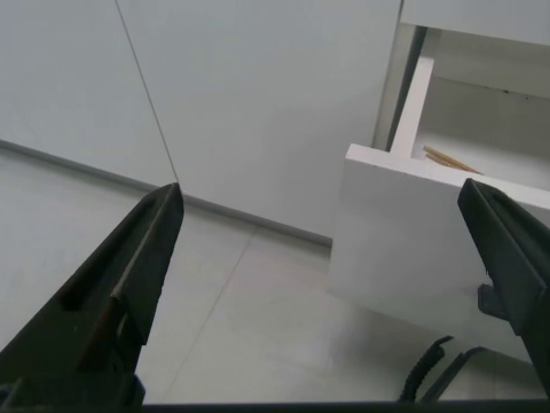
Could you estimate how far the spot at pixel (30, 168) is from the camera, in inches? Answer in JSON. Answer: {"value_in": 40.8}
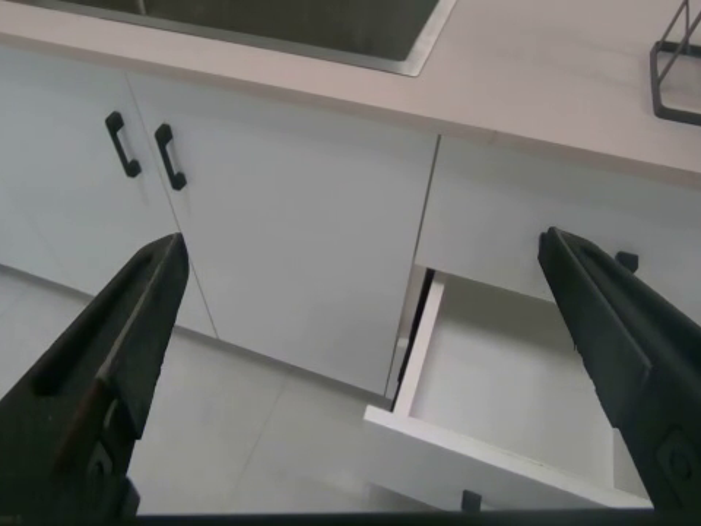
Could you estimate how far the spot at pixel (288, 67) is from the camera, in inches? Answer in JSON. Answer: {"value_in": 21.3}
